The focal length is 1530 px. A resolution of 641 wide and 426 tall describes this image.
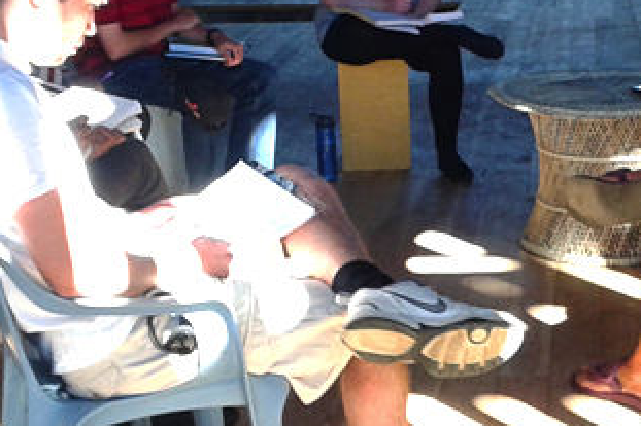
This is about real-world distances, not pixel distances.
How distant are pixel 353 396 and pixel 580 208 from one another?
1.15 meters

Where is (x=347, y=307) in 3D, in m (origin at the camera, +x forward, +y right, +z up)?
(2.53, 0.04, -0.16)

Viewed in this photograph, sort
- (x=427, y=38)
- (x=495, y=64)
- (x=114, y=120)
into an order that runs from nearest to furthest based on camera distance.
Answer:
(x=114, y=120) < (x=427, y=38) < (x=495, y=64)

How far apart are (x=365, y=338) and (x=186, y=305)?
0.28 metres

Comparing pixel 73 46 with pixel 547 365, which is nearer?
pixel 73 46

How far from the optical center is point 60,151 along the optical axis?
7.54 feet

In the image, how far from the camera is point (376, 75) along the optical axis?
18.1ft

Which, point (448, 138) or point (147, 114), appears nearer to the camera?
point (147, 114)

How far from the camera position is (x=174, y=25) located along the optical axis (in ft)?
15.5

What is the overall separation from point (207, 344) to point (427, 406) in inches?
44.4

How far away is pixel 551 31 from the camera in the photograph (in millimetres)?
8588

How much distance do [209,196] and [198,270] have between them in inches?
9.5

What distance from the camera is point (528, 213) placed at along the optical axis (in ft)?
16.2

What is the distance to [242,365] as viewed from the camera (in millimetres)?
2407

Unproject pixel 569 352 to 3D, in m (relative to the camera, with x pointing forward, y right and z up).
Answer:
(3.69, 0.60, -0.34)

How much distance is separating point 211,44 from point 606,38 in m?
4.03

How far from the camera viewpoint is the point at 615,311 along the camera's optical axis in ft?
13.0

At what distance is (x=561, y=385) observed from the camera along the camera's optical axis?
138 inches

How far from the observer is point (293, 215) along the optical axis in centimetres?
266

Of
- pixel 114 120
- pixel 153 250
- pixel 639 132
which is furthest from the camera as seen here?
pixel 639 132

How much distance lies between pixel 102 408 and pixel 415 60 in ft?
10.6

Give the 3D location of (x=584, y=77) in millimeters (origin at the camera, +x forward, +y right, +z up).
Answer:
(4571, 799, 411)

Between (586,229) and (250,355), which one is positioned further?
(586,229)
